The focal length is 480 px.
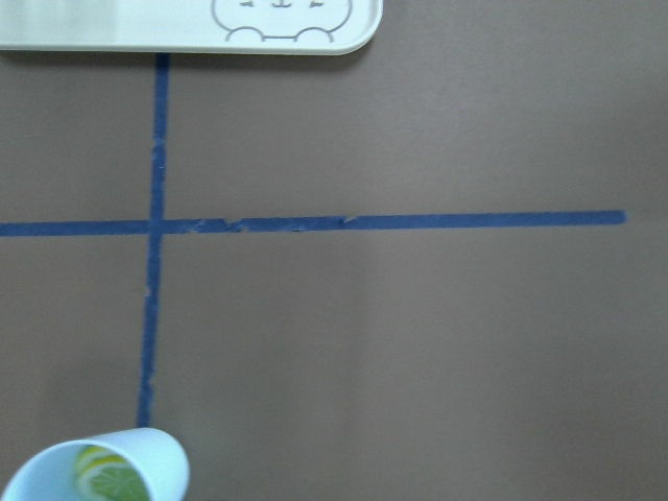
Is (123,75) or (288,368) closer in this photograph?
(288,368)

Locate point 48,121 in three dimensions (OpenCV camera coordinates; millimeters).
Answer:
(-206, -92, 346)

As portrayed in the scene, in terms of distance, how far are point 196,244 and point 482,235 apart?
196 mm

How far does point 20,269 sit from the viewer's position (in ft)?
1.081

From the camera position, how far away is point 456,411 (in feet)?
1.026

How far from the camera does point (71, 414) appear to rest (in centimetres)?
31.4

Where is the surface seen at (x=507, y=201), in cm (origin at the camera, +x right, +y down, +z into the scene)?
(11.9, -3.3, 33.4)

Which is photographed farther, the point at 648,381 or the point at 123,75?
the point at 123,75

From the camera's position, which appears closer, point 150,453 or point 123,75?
point 150,453

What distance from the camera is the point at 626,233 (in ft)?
1.082

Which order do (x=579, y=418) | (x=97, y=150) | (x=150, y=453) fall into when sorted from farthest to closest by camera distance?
(x=97, y=150) > (x=579, y=418) > (x=150, y=453)

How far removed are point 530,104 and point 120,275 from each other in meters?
0.311

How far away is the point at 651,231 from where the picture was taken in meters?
0.330

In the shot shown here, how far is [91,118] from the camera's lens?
346mm

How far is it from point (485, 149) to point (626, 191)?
3.97 inches

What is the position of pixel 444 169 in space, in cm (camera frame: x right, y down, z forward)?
(7.6, -5.6, 33.8)

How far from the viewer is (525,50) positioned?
1.155ft

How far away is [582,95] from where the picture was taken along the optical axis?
13.62 inches

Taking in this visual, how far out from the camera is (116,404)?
0.315 m

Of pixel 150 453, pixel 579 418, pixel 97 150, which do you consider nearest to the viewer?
pixel 150 453

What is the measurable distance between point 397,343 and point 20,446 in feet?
0.833

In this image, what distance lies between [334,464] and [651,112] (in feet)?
1.079

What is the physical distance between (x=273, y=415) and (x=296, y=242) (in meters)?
0.115
